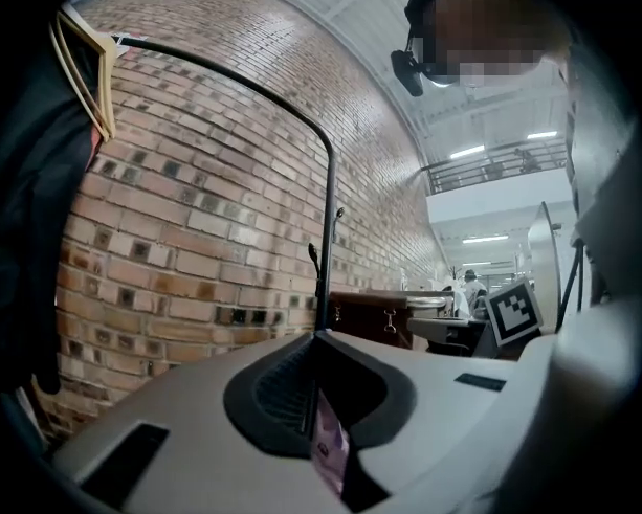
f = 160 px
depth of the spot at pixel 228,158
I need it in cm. Around 43.1 cm
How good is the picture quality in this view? It is a wide, fisheye-distorted view with dark corners, a bit soft, and a face at the top has been pixelated.
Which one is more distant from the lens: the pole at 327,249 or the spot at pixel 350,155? The spot at pixel 350,155
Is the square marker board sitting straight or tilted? Tilted
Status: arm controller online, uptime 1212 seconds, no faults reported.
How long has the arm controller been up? 1212 seconds
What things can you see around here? I can see a brick wall, dark clothing on a hanger, a curved black pole, a brown case, a black-and-white square marker and a person with a blurred face.
